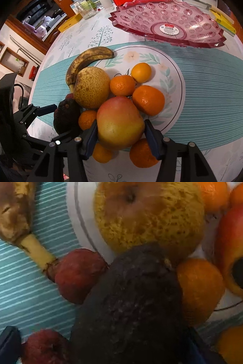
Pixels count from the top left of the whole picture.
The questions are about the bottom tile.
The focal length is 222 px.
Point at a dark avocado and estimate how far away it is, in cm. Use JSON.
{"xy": [127, 328], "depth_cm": 8.1}
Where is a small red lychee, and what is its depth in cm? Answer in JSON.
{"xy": [46, 357], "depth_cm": 10.5}
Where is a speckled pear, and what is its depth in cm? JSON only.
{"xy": [148, 206], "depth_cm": 10.3}
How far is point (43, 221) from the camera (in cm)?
15.6
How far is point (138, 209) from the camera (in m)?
0.105
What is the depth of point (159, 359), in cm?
8.6
